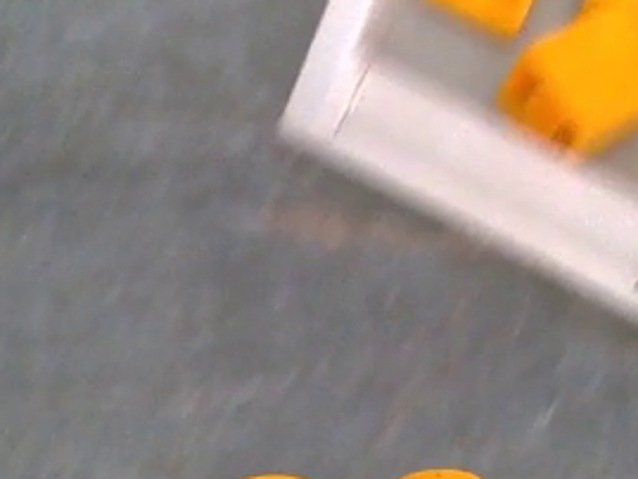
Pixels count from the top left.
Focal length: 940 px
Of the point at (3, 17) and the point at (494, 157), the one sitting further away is the point at (3, 17).
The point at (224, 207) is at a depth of 273 mm.
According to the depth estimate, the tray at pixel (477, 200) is 245 mm from the camera.
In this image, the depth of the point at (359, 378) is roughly 262 mm.
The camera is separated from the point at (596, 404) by 266 mm.
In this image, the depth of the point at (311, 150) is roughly 281 mm.
